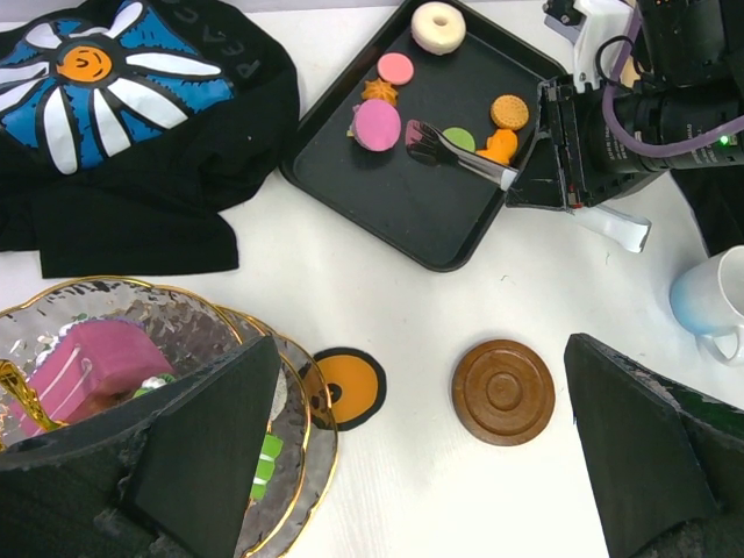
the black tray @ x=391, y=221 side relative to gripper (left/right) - left
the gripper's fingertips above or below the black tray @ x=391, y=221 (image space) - below
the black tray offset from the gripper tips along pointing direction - 12.9 inches
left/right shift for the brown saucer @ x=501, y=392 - 3.1 inches to the right
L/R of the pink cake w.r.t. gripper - left
